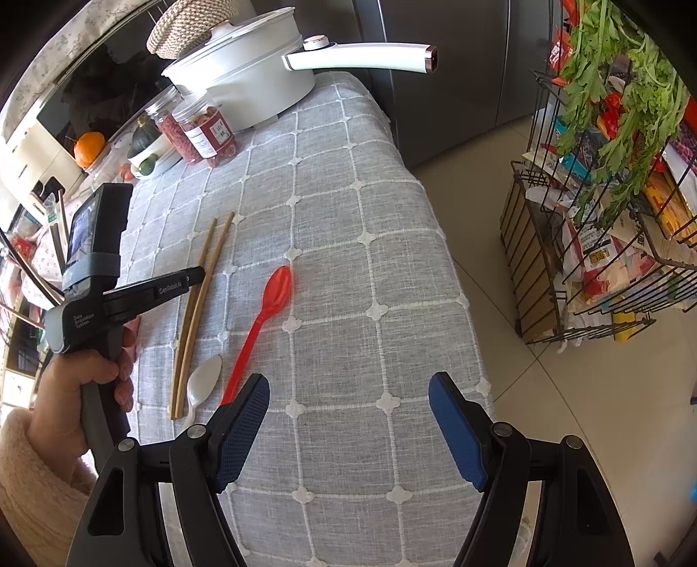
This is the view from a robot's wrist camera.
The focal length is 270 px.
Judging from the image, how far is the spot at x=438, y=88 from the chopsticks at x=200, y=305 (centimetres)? 59.4 centimetres
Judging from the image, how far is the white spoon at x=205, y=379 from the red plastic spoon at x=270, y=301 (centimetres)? 9.4 centimetres
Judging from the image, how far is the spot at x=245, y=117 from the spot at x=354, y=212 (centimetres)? 26.3 centimetres
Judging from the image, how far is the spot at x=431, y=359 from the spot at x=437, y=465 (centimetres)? 7.8 centimetres
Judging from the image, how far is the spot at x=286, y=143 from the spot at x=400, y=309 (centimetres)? 27.8 centimetres
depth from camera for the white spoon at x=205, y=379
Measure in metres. 0.210 metres
